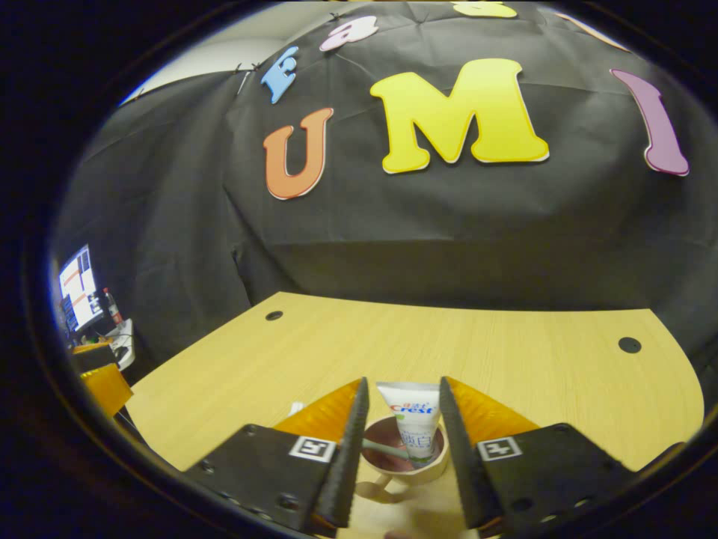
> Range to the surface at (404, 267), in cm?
55.8 cm
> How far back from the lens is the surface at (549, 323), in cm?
35.5 cm
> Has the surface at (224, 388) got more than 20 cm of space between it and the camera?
yes
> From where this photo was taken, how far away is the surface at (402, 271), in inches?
22.2 in
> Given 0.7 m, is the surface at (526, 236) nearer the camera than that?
yes
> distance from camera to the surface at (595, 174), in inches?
9.3 in
